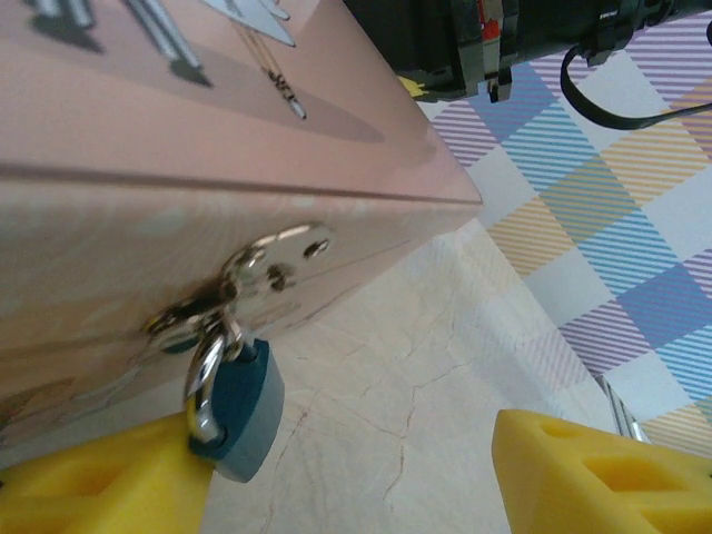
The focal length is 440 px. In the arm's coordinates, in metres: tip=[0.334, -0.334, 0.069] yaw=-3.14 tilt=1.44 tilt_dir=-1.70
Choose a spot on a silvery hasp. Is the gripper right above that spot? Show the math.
Silvery hasp: pixel (261, 267)
Spot straight below the gripper: (218, 511)
Offset right in the picture ≈ -0.038 m (measured in the arm's xy plane; from this camera angle, the point appears right of the landing spot)
Offset up in the picture ≈ 0.009 m
Picture right, in the arm's axes = (cos(yaw), sin(yaw)) = (cos(-3.14), sin(-3.14)) = (-1.000, -0.002)
Picture up, in the arm's axes = (-sin(yaw), cos(yaw)) = (0.002, -1.000)
Move = offset right × picture right + offset up × picture up = -0.038 × (-1.000, -0.002) + 0.009 × (0.002, -1.000) = (0.038, -0.009) m
Target = tip + move = (0.334, -0.334) + (0.038, -0.009) = (0.372, -0.343) m
Distance to move = √(0.038² + (-0.009)²) = 0.039 m
Lined up (within 0.02 m)? 0.039 ≥ 0.02, so no
